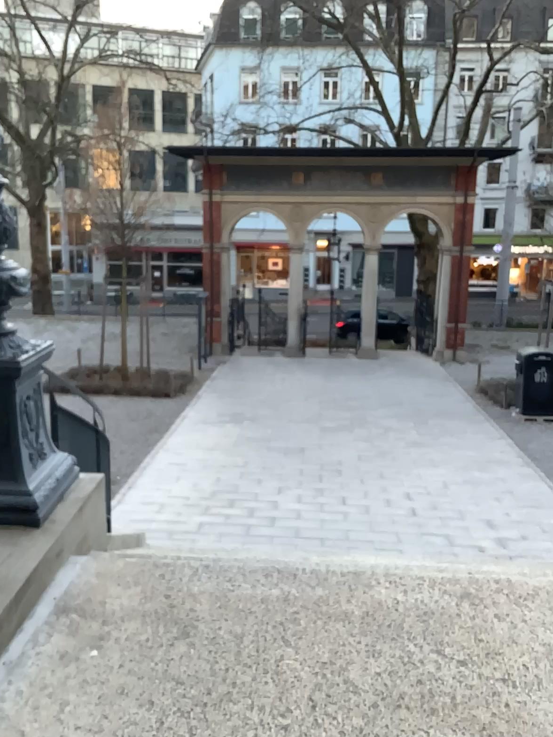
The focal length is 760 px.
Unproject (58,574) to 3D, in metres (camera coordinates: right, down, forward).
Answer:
(-0.96, 0.91, 3.32)

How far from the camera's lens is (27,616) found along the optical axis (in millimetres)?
2917

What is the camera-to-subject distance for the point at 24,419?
3.55m

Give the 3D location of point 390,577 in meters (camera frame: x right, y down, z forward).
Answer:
(0.50, 0.92, 3.36)

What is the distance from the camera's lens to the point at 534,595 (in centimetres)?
324

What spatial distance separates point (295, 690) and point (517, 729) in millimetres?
708

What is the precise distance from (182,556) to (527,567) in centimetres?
159

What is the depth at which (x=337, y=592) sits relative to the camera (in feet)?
10.6

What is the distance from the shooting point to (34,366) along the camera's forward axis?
143 inches

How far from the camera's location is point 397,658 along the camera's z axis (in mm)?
2757

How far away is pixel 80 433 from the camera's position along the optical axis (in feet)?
15.6

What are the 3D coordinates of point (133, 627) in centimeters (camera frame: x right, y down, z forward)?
(-55, 99, 291)

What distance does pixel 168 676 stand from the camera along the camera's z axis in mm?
2613

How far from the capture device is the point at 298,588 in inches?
128
